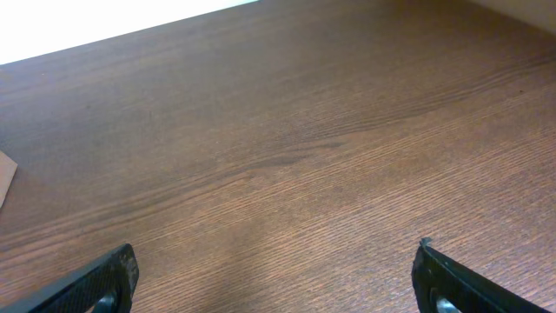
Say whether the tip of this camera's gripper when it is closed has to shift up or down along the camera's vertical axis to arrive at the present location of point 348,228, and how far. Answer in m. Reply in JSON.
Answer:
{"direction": "down", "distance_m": 0.025}

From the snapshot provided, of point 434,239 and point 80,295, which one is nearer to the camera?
point 80,295

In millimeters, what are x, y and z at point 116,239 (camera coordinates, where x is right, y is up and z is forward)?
(-138, -73, 243)

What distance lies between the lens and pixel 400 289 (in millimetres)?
199

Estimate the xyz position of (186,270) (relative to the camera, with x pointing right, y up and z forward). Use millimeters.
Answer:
(-70, -91, 221)

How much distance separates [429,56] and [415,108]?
0.398ft

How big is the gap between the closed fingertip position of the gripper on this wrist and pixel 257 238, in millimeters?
144

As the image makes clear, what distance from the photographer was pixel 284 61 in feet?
1.350

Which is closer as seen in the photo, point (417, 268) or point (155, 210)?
point (417, 268)

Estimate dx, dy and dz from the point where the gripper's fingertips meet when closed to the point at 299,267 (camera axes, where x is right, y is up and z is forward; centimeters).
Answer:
(1.8, -5.1, 12.0)

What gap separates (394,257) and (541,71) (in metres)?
0.330

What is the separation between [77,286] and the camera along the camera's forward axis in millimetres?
67

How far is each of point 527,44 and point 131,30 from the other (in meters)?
0.640

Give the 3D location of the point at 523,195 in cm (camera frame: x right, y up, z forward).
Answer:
(21.3, -3.4, 24.0)

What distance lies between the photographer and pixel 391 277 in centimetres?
20.5

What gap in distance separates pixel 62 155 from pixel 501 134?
478mm

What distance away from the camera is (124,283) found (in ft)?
0.287

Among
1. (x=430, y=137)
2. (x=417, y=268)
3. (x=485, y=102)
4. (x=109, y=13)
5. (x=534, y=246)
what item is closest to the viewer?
(x=417, y=268)

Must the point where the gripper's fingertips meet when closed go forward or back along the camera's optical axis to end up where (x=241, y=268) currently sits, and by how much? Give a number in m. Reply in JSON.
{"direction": "forward", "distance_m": 0.123}

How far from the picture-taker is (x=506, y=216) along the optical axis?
8.98 inches

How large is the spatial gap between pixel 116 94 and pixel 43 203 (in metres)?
0.175

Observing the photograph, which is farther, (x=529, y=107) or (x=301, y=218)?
(x=529, y=107)

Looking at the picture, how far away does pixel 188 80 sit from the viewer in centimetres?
39.8

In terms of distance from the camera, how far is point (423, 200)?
244mm

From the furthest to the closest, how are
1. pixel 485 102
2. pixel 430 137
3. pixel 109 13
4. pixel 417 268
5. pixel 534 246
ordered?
pixel 109 13 → pixel 485 102 → pixel 430 137 → pixel 534 246 → pixel 417 268

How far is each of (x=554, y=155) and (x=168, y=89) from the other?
17.30 inches

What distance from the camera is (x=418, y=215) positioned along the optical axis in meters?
0.236
